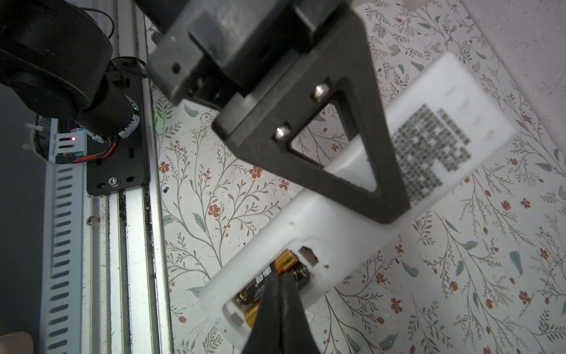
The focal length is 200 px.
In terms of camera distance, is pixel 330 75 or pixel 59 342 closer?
pixel 330 75

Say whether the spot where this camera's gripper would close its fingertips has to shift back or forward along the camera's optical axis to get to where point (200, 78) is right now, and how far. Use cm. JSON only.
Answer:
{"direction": "back", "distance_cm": 2.7}

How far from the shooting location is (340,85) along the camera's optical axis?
7.8cm

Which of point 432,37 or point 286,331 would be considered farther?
point 432,37

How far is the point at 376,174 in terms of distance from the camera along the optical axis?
0.087m

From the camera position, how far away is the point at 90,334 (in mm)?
217

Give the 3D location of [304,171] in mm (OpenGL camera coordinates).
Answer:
(10, 0, -87)

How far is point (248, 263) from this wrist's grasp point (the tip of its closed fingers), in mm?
22

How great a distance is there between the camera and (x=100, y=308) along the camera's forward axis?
0.737ft

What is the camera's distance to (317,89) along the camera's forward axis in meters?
0.076

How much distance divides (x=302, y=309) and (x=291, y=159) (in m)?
0.053

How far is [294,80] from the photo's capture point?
0.238ft

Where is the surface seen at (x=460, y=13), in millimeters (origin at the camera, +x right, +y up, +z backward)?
(425, 351, -468)

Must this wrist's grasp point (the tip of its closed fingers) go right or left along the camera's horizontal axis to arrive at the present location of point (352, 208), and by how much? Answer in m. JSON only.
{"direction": "right", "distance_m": 0.034}

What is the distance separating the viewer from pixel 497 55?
0.454m

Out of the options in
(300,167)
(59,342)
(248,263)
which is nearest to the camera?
(300,167)

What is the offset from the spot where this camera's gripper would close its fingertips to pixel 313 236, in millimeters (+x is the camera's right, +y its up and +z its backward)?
(18, 20, -8)

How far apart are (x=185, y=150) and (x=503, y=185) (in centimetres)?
52.8

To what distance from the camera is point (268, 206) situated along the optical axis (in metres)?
0.282

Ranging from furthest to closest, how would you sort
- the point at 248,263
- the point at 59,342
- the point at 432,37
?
the point at 432,37 → the point at 59,342 → the point at 248,263

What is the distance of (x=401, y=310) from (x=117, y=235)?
38.0 centimetres

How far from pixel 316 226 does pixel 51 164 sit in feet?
1.196

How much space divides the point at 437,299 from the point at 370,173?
297mm

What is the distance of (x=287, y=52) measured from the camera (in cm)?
7.3

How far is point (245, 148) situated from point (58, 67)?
0.693 feet

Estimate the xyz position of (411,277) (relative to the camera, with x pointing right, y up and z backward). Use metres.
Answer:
(0.183, -0.138, -0.277)

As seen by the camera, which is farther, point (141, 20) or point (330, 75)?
point (141, 20)
